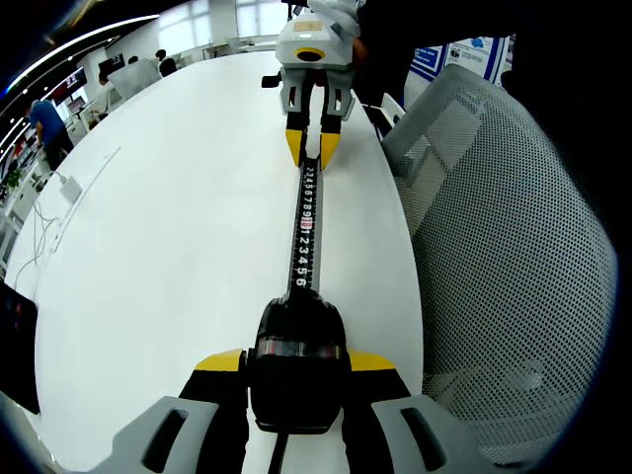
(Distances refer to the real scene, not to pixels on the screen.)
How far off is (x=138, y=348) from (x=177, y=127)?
416 mm

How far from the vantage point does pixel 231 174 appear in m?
0.249

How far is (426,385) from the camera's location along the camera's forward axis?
0.151 metres

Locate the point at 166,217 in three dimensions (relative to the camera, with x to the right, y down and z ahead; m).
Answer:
(-0.169, -0.038, 0.212)

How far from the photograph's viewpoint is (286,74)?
185 mm

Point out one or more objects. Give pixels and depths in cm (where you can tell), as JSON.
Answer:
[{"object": "black tape measure case", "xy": [297, 360], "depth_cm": 7.7}, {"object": "grey mesh chair", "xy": [504, 238]}]

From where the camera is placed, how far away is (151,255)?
18.6 centimetres

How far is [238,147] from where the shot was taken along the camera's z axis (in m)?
0.281

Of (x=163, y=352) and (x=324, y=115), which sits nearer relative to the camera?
(x=163, y=352)

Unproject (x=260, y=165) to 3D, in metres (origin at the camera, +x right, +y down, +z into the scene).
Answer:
(-0.061, -0.111, 0.259)

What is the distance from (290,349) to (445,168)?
26.3 cm

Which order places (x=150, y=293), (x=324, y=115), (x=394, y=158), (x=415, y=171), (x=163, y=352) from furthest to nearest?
(x=394, y=158) → (x=415, y=171) → (x=324, y=115) → (x=150, y=293) → (x=163, y=352)

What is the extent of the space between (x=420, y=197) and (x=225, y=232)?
24.1 centimetres

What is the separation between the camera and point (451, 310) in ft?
0.539

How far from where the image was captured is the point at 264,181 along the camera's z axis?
245mm

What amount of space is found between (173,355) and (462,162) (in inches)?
14.15

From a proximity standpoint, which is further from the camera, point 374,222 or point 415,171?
point 415,171

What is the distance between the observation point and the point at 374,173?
26.6 cm
